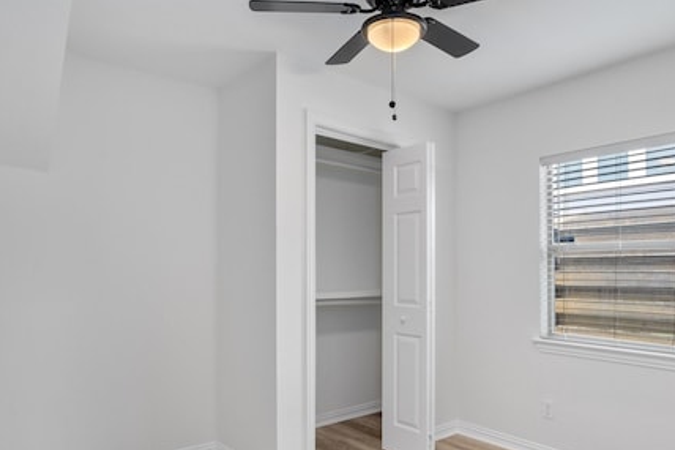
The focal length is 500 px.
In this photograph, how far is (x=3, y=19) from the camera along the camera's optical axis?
226cm

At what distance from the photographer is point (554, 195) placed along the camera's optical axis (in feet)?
11.5

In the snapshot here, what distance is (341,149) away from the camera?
14.2ft

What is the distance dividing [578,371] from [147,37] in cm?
335

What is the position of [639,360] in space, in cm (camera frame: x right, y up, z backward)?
(183, -82, -291)

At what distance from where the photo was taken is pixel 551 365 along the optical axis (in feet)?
11.0

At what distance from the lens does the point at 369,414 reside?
4426 millimetres

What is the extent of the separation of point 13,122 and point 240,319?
167cm

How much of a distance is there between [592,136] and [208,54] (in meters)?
2.49

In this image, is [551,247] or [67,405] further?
[551,247]

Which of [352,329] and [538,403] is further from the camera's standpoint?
[352,329]

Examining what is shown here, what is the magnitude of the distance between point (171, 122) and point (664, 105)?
3092mm

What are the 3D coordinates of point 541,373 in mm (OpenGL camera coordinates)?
(1441, -1049, -3400)

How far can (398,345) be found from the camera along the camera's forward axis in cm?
353

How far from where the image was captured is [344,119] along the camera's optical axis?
3370 mm

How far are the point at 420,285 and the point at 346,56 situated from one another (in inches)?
64.7

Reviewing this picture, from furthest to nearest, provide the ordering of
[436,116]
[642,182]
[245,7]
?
[436,116]
[642,182]
[245,7]

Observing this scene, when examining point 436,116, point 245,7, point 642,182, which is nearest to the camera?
point 245,7

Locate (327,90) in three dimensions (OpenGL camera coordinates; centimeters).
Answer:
(-6, 86, -329)

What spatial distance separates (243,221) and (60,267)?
3.62 feet

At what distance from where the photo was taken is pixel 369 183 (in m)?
4.62

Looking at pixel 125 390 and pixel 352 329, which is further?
pixel 352 329

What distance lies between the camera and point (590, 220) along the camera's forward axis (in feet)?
10.9
